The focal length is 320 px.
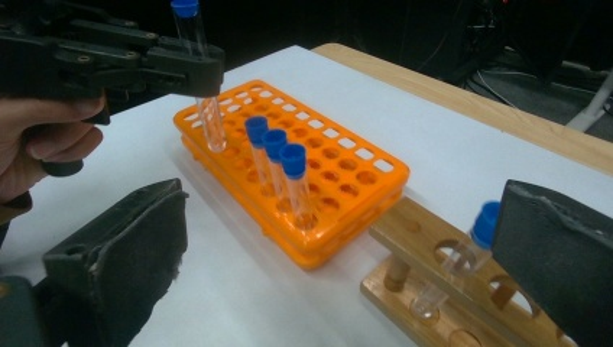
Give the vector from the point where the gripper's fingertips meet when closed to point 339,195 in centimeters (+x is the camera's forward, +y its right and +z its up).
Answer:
(14.1, 1.8, -1.2)

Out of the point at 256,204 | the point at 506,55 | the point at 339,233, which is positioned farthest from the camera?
the point at 506,55

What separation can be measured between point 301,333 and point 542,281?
18.8cm

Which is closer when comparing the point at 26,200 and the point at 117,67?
the point at 117,67

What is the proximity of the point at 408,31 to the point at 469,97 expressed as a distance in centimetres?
112.7

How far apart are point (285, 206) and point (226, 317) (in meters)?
0.10

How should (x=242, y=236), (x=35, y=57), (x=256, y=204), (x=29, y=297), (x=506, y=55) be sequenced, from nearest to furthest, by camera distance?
(x=29, y=297) < (x=35, y=57) < (x=256, y=204) < (x=242, y=236) < (x=506, y=55)

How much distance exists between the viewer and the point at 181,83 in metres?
0.18

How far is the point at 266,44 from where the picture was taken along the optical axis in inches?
53.01

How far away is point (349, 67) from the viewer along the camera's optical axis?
0.57 meters

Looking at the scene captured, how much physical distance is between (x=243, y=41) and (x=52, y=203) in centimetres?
107.2

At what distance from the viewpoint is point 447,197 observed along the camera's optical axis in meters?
0.31

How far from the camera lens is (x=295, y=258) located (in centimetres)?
24.5

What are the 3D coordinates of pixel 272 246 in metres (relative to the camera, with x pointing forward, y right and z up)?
(0.279, -0.030, -0.065)

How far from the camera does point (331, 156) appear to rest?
0.985 ft

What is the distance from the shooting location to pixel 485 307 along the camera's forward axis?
0.15 meters

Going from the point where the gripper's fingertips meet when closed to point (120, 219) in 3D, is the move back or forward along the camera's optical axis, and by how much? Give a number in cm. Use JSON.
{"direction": "back", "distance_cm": 4.6}

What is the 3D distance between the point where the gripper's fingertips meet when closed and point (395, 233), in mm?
84

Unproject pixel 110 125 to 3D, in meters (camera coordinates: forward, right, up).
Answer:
(0.441, -0.276, 0.068)

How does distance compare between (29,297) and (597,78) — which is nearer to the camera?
(29,297)

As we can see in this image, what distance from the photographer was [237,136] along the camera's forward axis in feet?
1.08

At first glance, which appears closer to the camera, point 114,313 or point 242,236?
point 114,313

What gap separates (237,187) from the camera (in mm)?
275

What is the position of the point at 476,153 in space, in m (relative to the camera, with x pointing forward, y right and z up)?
(0.351, 0.191, 0.021)

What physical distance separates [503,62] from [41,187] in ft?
7.10

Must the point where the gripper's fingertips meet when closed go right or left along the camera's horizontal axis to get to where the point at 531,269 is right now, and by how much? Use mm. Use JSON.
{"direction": "right", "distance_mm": 43}

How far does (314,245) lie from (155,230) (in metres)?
0.16
